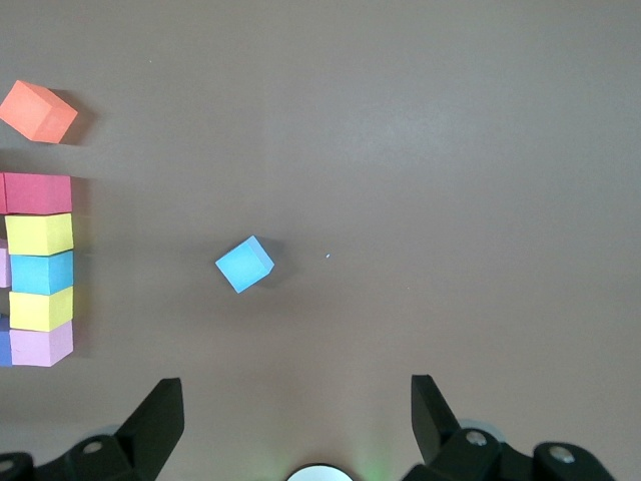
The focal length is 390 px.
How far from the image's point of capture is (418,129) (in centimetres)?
60.7

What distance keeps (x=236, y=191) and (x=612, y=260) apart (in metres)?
0.628

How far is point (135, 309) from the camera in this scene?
665mm

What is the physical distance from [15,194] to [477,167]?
709 millimetres

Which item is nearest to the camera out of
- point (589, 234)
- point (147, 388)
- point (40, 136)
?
point (40, 136)

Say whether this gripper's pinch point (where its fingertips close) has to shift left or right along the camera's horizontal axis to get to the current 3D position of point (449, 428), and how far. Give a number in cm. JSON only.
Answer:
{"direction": "right", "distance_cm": 4.8}

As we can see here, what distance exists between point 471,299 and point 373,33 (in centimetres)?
45.2

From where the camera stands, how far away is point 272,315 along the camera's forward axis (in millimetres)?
662

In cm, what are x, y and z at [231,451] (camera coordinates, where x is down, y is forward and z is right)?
(38.4, 70.7, -16.7)

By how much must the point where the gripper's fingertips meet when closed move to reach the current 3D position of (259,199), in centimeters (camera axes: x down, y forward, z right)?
(-12.8, 46.6, -9.1)

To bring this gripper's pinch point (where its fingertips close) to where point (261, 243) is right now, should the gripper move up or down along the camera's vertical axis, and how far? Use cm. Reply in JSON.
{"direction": "up", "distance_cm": 5.8}

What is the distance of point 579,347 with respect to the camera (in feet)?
2.167

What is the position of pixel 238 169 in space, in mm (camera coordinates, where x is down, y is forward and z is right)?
(-116, 622, -135)

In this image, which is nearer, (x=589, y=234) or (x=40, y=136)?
(x=40, y=136)

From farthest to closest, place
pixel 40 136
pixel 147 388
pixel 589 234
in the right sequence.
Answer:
pixel 147 388
pixel 589 234
pixel 40 136

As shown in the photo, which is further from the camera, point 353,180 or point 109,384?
point 109,384

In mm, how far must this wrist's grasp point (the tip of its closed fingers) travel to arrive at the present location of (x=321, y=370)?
539

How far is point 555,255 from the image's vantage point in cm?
63.5

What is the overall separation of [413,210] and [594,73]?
0.343 metres

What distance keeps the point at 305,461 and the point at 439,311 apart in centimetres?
36.9

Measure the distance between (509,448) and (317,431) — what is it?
0.655 metres

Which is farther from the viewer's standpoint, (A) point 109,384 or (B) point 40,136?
(A) point 109,384

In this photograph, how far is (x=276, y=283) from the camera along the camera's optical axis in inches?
25.68

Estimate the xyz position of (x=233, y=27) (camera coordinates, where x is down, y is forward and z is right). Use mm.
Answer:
(-327, 587, -136)

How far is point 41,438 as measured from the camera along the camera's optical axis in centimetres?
71.0

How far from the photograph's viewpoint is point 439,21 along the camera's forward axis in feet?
1.902

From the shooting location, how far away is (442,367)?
67.2 centimetres
